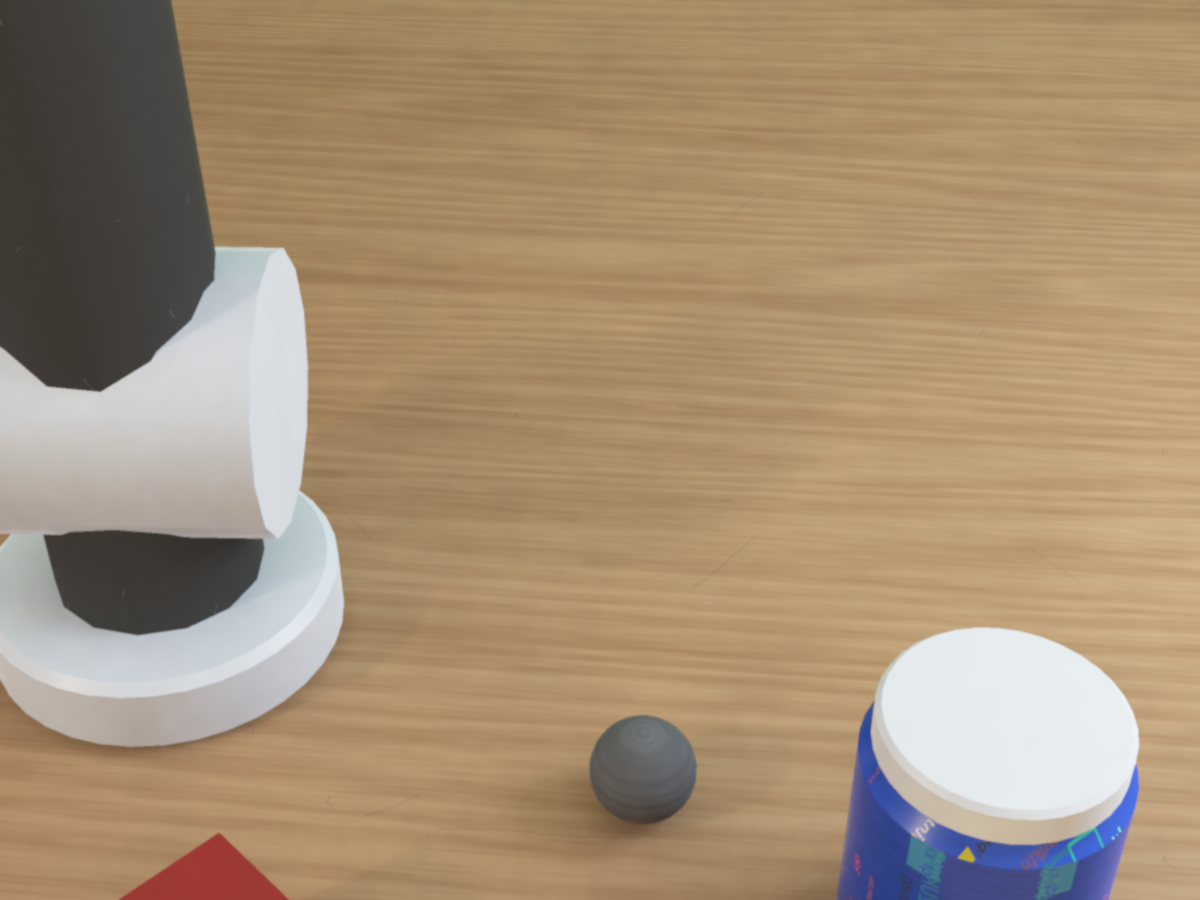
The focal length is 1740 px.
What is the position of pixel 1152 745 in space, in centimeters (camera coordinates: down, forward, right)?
(11.5, 67.9, 21.6)

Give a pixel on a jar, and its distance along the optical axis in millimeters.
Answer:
[990,775], 511 millimeters

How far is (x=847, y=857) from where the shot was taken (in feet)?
1.86

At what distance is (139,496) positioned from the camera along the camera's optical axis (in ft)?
2.03

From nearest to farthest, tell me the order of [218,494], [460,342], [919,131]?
1. [218,494]
2. [460,342]
3. [919,131]

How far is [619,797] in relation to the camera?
0.63 meters

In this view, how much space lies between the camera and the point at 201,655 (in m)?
0.67

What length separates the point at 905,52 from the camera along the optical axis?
3.837ft

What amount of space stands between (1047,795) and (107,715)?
1.164ft

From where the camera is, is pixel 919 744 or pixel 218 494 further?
pixel 218 494

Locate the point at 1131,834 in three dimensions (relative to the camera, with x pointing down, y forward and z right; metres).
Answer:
(0.143, 0.645, 0.197)

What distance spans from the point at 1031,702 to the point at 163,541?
0.32 metres

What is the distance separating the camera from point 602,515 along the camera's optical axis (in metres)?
0.79

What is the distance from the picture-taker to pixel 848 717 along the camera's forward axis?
691mm

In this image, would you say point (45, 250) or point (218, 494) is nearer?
point (45, 250)

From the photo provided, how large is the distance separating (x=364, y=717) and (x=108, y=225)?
0.23 metres

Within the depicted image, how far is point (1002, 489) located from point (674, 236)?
0.27 meters

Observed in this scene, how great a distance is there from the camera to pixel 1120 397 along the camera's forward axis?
860 millimetres
